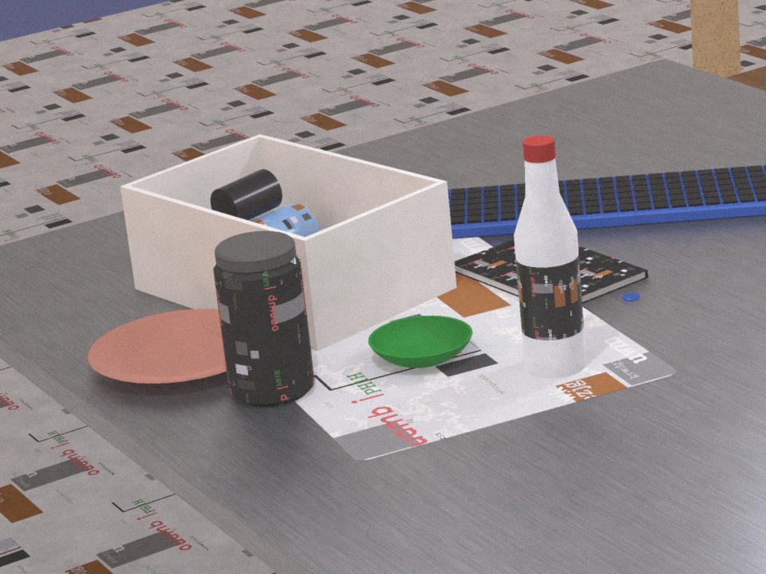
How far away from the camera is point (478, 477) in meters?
2.088

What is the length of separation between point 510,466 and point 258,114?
406.5 centimetres

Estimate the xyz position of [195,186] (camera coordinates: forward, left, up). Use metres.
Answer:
(2.612, 0.208, 0.112)

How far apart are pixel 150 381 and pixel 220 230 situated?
0.204 meters

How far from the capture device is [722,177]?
8.840 ft

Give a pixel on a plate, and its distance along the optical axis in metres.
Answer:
(162, 348), 2.419 metres

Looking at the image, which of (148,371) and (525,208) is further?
(148,371)

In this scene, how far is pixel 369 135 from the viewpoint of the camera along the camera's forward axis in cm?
585.2

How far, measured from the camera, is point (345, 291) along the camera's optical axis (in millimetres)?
2394

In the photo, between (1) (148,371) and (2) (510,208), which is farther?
(2) (510,208)

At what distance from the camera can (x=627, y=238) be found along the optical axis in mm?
2593

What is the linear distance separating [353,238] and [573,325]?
263 mm

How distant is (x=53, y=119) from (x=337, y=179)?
12.294 ft

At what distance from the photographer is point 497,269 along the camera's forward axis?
8.260 feet

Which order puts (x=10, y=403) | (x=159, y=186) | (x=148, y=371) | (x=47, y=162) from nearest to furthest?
(x=148, y=371), (x=159, y=186), (x=10, y=403), (x=47, y=162)

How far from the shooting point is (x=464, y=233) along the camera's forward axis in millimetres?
2637

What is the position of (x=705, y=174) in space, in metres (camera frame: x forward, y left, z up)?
(2.710, -0.370, 0.129)

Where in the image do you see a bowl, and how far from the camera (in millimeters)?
(420,340), 2370 millimeters

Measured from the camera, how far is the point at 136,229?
8.373 ft
